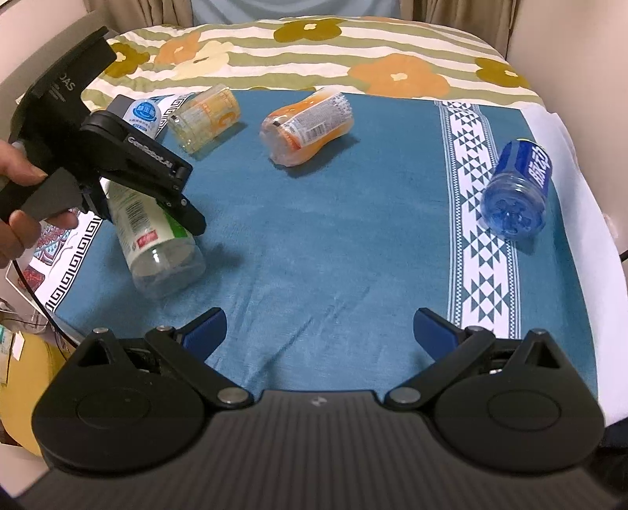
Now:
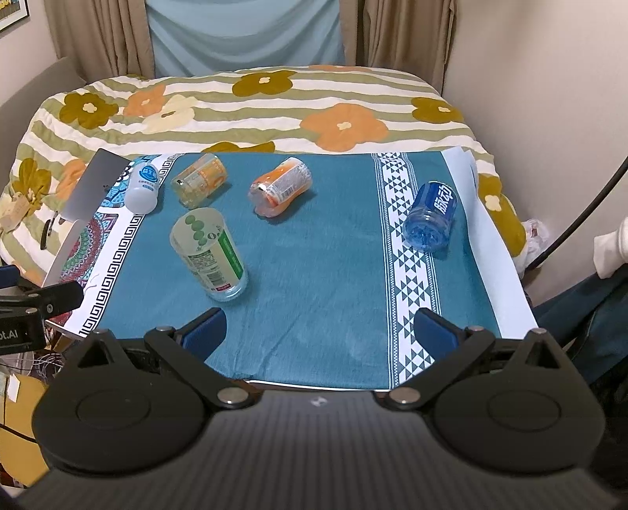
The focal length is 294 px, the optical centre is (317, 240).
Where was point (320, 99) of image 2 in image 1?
[372, 48]
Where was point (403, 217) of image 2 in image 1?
[479, 184]
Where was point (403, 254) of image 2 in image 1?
[477, 239]
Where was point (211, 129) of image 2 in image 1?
[245, 74]
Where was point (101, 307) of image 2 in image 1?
[73, 274]
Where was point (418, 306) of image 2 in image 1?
[492, 322]
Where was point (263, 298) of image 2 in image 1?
[263, 285]
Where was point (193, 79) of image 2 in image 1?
[231, 25]
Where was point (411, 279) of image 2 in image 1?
[486, 279]
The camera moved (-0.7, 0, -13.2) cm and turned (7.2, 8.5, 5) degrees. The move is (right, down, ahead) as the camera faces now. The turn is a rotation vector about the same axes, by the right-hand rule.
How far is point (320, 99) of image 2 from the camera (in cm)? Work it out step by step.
Match in image 1: (372, 48)
Lens distortion: too large to triangulate
Depth by eye ≈ 101.1 cm
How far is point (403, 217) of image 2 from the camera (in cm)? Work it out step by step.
Match in image 1: (479, 184)
Lens distortion: too large to triangulate
Depth by eye ≈ 43.3 cm
